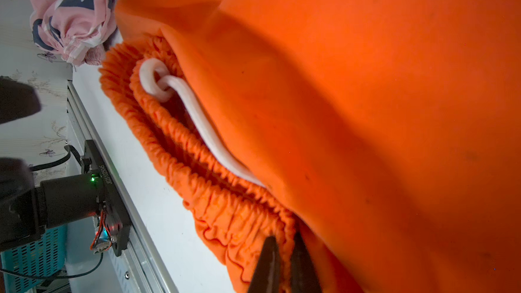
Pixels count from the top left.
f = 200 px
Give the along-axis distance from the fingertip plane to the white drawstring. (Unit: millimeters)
30 millimeters.
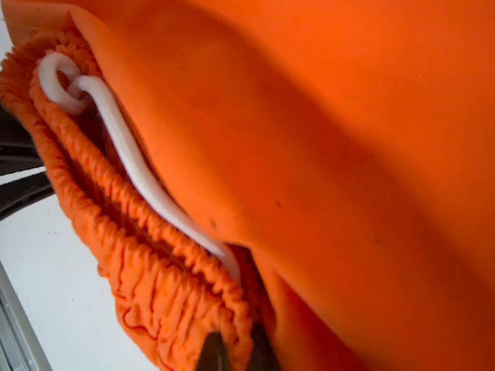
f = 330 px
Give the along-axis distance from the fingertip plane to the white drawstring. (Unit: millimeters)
45 millimeters.
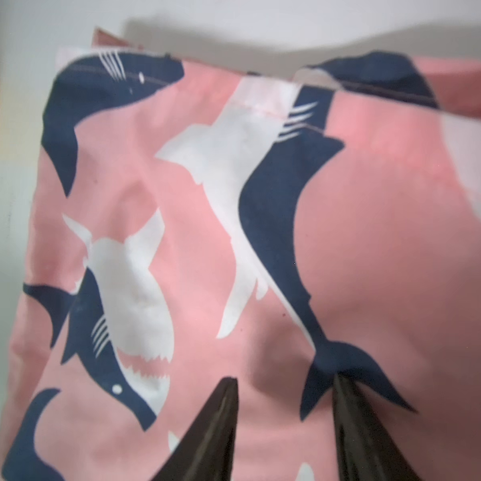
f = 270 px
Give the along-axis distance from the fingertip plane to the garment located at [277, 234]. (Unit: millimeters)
23 millimeters.
